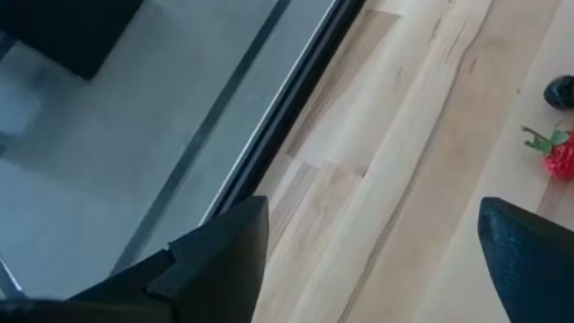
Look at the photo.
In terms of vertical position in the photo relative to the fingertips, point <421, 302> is further down.
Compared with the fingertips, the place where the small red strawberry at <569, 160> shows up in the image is higher.
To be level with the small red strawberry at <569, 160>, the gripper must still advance 153 millimetres.
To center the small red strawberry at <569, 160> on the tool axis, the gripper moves 139 millimetres right and 49 millimetres down.
